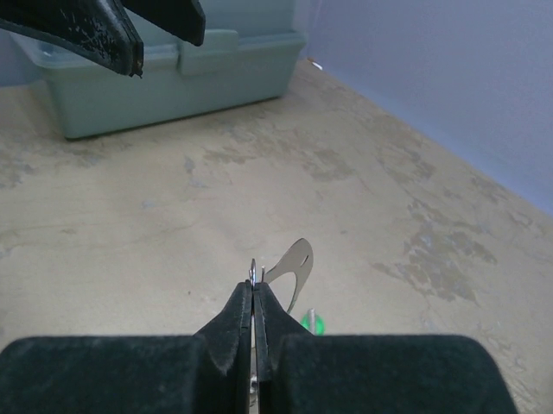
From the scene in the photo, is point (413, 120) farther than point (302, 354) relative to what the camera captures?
Yes

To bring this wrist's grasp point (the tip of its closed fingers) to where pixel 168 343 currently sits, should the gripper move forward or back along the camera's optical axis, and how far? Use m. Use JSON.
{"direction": "back", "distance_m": 0.115}

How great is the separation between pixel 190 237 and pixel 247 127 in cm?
26.0

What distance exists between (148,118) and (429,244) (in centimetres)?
41.4

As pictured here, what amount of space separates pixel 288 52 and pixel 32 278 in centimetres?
49.9

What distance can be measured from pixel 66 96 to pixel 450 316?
494mm

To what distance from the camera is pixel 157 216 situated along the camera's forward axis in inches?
16.26

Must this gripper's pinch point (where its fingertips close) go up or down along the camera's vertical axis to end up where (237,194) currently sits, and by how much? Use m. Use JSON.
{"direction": "up", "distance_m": 0.044}

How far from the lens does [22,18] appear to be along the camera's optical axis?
124 millimetres

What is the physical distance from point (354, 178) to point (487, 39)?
0.327 metres

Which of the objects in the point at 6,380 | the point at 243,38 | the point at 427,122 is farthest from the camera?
the point at 427,122

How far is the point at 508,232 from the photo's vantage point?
523 mm

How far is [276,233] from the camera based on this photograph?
1.416ft

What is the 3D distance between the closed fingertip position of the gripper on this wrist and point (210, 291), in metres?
0.219

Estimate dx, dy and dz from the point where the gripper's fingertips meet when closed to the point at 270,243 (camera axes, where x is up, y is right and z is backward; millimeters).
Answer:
(-13, 3, -270)

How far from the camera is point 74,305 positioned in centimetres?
31.5

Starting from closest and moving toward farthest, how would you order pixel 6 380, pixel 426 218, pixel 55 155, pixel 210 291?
pixel 6 380
pixel 210 291
pixel 55 155
pixel 426 218

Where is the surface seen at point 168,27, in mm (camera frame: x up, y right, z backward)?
(72, -44, -149)

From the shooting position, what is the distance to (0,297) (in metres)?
0.306

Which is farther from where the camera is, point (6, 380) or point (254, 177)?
point (254, 177)

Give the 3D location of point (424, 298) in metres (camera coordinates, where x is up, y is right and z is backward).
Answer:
(-0.097, 0.156, -0.402)

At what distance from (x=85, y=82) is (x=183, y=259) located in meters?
0.247

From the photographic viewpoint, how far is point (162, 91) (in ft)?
1.682

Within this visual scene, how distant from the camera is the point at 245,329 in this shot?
0.090 metres

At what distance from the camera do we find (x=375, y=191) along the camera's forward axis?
0.534 meters

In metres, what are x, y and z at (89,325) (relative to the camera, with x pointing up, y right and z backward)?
(-0.100, -0.157, -0.304)

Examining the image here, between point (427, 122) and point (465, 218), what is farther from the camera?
point (427, 122)
